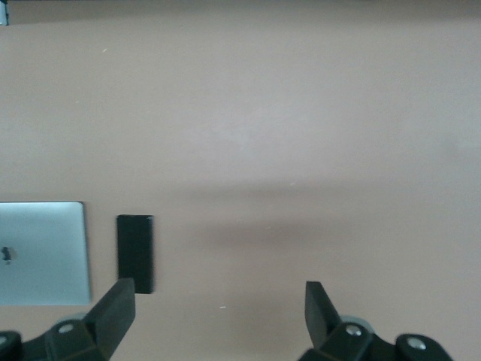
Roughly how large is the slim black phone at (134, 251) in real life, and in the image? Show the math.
Physical size ≈ 15.8 cm
Edge pixels: (134, 215), (136, 292)
Size in pixels = √((136 − 134)² + (292 − 215)²) = 77 px
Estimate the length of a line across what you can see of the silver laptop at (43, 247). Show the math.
Physical size ≈ 21.1 cm
Edge pixels: (43, 202), (45, 304)
Size in pixels = √((45 − 43)² + (304 − 202)²) = 102 px
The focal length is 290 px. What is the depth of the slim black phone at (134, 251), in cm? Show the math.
Distance from the camera = focal length × physical size ÷ size in pixels = 290 × 15.8 ÷ 77 = 59.5 cm
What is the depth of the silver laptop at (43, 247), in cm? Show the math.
Distance from the camera = focal length × physical size ÷ size in pixels = 290 × 21.1 ÷ 102 = 60.0 cm
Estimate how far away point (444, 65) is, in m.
0.52
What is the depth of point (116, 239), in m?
0.58
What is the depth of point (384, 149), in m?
0.54
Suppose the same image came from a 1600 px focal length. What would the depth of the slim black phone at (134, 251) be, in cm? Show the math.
Distance from the camera = focal length × physical size ÷ size in pixels = 1600 × 15.8 ÷ 77 = 328.3 cm
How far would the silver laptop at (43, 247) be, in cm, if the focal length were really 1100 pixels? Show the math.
Distance from the camera = focal length × physical size ÷ size in pixels = 1100 × 21.1 ÷ 102 = 227.5 cm
